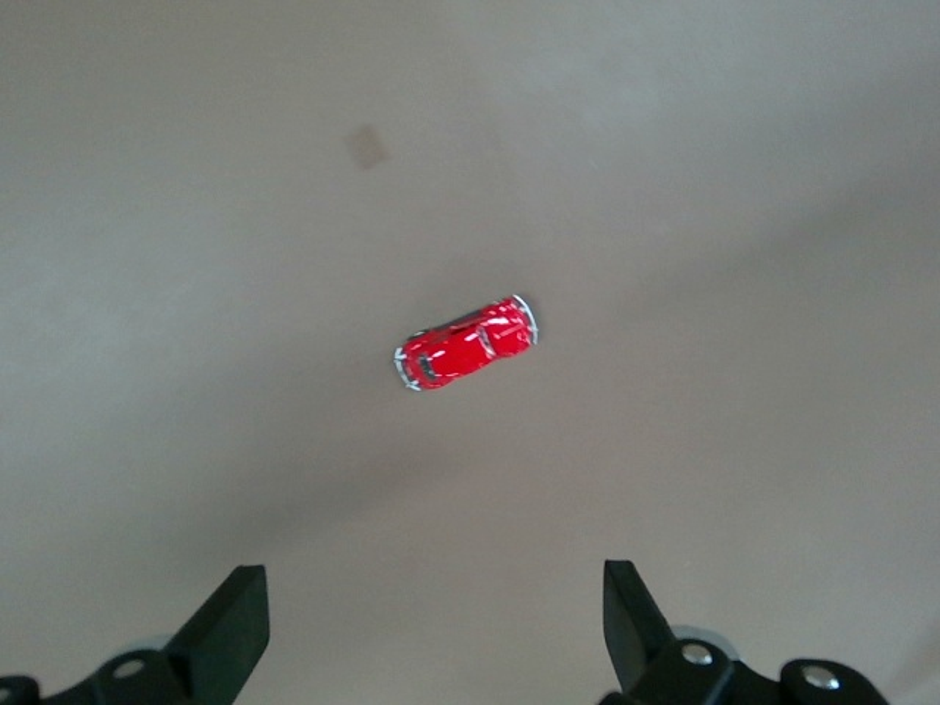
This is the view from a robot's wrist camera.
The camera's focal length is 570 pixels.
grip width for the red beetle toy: 4.2 centimetres.
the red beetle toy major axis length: 11.9 centimetres.
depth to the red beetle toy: 45.0 centimetres.
